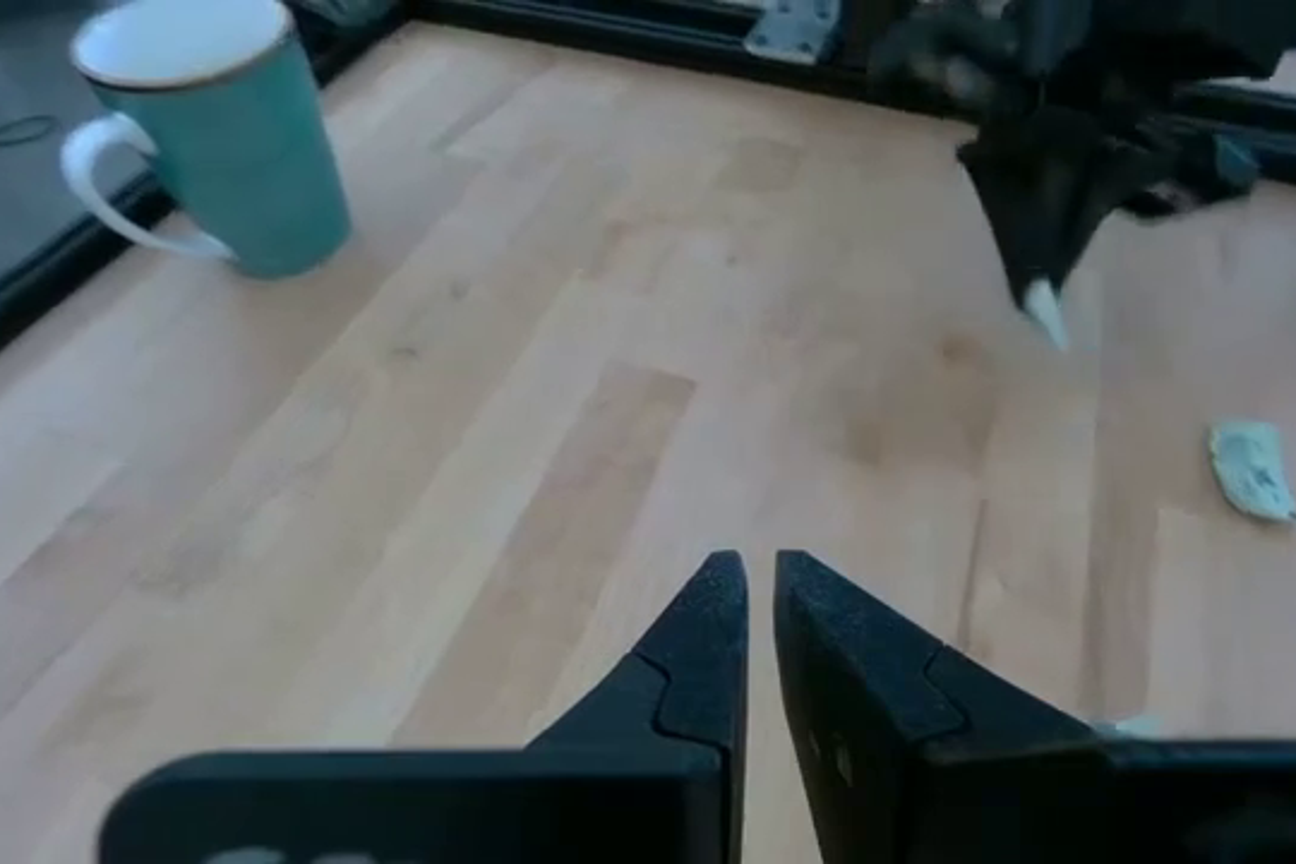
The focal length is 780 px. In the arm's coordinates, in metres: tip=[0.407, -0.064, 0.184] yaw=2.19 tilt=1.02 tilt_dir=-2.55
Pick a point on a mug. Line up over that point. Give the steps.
Mug: at (190, 63)
Where the gripper would land: (687, 847)
Error right in the picture: about -0.226 m
Error up in the picture: about 0.288 m
Picture right, in the arm's axes = (cos(yaw), sin(yaw)) = (cos(2.19), sin(2.19)) = (-0.580, 0.814)
Picture up, in the arm's axes = (-sin(yaw), cos(yaw)) = (-0.814, -0.580)
Move = error right * picture right + error up * picture up = -0.226 * (-0.580, 0.814) + 0.288 * (-0.814, -0.580) = (-0.103, -0.351) m
Target = tip + move = (0.407, -0.064) + (-0.103, -0.351) = (0.304, -0.415) m
Distance to move = sqrt((-0.103)^2 + (-0.351)^2) = 0.366 m
Already lined up (within 0.02 m)? 0.366 >= 0.02, so no
